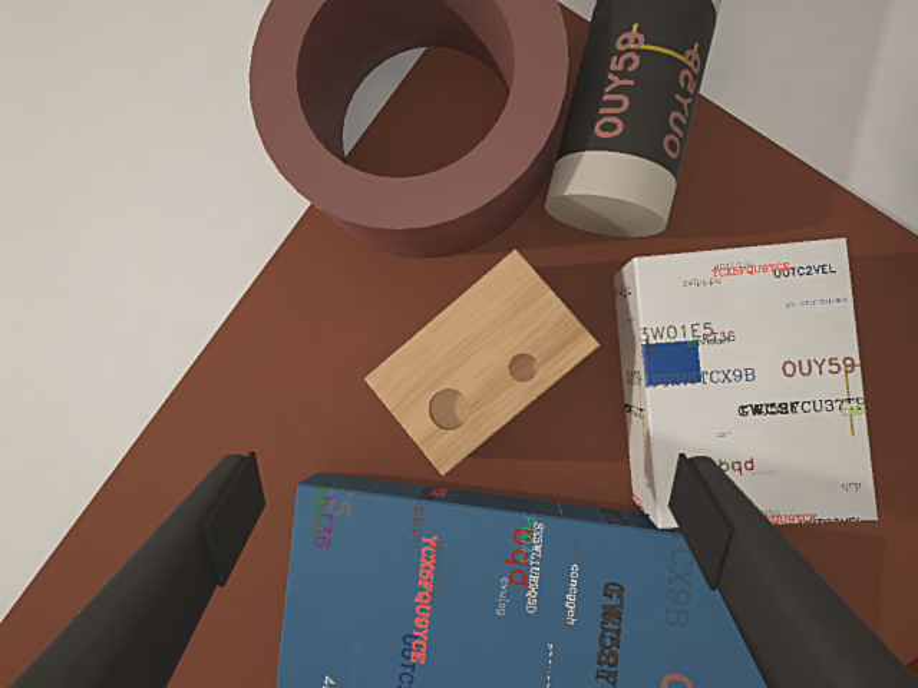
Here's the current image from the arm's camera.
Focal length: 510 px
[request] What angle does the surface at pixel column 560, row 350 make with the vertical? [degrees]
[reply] Approximately 90 deg
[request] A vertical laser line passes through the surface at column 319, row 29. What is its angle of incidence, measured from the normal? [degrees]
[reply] Approximately 90 deg
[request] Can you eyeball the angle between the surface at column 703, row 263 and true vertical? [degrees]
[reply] Approximately 90 deg
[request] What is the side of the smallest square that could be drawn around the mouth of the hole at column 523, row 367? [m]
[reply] Approximately 0.010m
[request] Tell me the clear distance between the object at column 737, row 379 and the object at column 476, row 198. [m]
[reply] Approximately 0.046m
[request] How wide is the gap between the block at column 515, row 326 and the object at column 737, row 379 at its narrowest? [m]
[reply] Approximately 0.014m
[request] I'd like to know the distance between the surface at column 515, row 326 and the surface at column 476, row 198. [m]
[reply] Approximately 0.045m
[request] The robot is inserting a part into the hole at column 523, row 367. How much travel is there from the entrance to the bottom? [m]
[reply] Approximately 0.005m
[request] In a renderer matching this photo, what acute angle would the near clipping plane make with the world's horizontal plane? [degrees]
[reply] Approximately 7 deg
